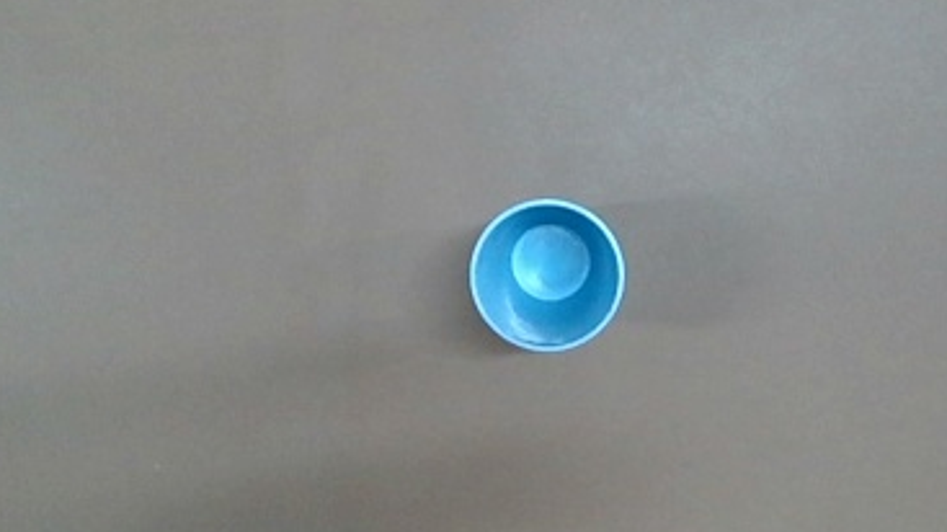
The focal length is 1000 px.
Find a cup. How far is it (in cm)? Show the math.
Position in the image: (548, 277)
Opposite edges: (470, 276), (623, 276)
Size in pixels = 623 - 470 = 153 px
Real size ≈ 8.9 cm
Distance = focal length × real size / size in pixels = 1000 × 8.9 / 153 = 58.2 cm
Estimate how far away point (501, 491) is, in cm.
62.9
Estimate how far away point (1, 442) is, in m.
0.631
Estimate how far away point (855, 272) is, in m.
0.613
